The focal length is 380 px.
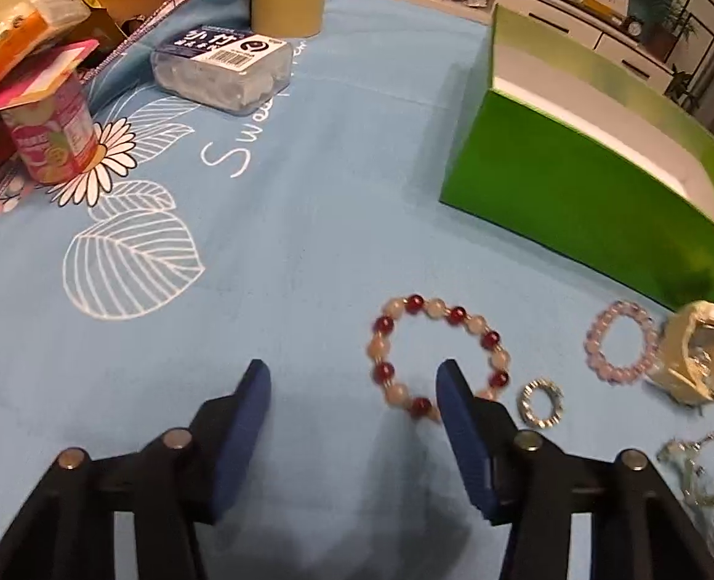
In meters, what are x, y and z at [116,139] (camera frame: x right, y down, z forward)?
(-0.146, -0.089, 0.181)

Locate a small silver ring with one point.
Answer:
[539,403]

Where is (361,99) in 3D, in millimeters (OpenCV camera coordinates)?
(3, -131, 236)

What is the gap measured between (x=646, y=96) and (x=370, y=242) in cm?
31.5

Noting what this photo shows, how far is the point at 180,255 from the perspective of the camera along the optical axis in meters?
0.154

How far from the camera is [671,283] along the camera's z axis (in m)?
0.173

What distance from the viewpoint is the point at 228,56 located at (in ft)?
0.626

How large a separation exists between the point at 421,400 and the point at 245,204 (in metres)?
0.120

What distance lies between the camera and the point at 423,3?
4.365 ft

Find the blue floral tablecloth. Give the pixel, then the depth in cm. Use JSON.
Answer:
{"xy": [290, 188], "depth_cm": 18.3}

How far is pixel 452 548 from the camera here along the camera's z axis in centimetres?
11.2

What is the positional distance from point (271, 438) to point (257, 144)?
15.5 centimetres

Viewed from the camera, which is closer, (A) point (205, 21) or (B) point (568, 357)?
(B) point (568, 357)

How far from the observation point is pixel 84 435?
0.354 ft

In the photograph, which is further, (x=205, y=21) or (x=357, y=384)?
(x=205, y=21)

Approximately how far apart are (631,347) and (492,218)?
11.1 cm

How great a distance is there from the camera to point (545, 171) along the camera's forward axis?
156 mm

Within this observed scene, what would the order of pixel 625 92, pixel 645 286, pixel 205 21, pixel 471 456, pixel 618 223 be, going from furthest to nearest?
pixel 625 92 → pixel 205 21 → pixel 645 286 → pixel 618 223 → pixel 471 456

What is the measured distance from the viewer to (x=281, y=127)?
20.7 cm
